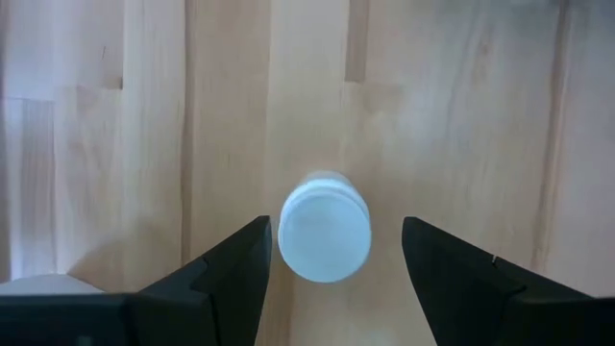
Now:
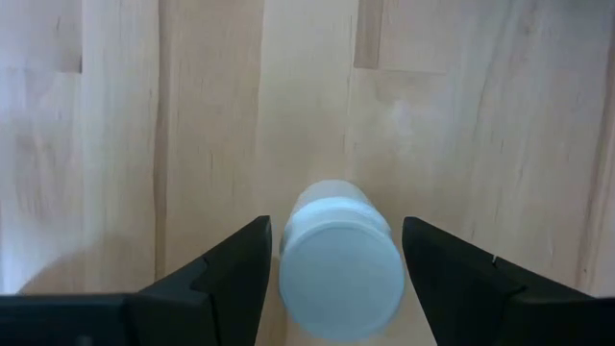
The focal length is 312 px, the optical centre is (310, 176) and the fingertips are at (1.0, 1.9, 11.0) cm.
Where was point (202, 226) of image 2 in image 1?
[220, 215]
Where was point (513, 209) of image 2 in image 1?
[479, 197]
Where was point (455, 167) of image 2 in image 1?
[430, 164]
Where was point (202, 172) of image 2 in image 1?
[220, 170]
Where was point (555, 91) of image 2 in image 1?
[510, 100]
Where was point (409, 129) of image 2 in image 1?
[391, 131]
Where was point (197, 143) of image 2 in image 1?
[217, 147]
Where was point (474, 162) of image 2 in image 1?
[445, 159]
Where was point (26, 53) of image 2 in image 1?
[77, 73]
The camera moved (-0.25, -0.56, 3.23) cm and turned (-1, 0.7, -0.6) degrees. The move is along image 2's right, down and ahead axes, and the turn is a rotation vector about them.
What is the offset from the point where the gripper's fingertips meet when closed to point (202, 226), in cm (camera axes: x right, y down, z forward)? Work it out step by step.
Same point in image 1: (220, 215)
Lens distortion: small
With the camera's turn undone = (220, 215) rotated by (1, -0.7, 0.6) degrees = (216, 209)
Disparity in y = 209 − 226 = -17 px
Pixels from centre = 209 − 176 = 33 px
Depth = (focal length × move down − pixels from centre × move ahead) / disparity = (312 × (-0.56) − 33 × 3.23) / (-17) = (-174.72 − 106.59) / (-17) = -281.31 / (-17) = 16.5 cm
Right of the camera = (x − centre x) × depth / focal length = (202 − 310) × 16.5 / 312 = -5.7 cm
Down from the camera = (y − centre y) × depth / focal length = (226 − 176) × 16.5 / 312 = 2.6 cm
From the fingertips = (right, down, depth) − fingertips = (-5.7, 2.6, 16.5) − (1.0, 1.9, 11.0) = (-6.7, 0.7, 5.5) cm
Would closing now pinch that exact spot? no
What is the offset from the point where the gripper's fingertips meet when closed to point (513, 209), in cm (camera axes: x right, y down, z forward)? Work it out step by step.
Same point in image 1: (479, 197)
Lens distortion: small
With the camera's turn undone = (479, 197) rotated by (1, -0.7, 0.6) degrees = (474, 193)
Disparity in x = 474 − 513 = -39 px
Pixels from centre = 474 − 310 = 164 px
Depth = (focal length × move right − pixels from centre × move ahead) / disparity = (312 × (-0.25) − 164 × 3.23) / (-39) = (-78 − 529.72) / (-39) = -607.72 / (-39) = 15.6 cm
Right of the camera ≈ 10.3 cm
Down from the camera ≈ 1.7 cm
From the fingertips = (right, down, depth) − fingertips = (10.3, 1.7, 15.6) − (1.0, 1.9, 11.0) = (9.3, -0.2, 4.6) cm
Would closing now pinch that exact spot? no
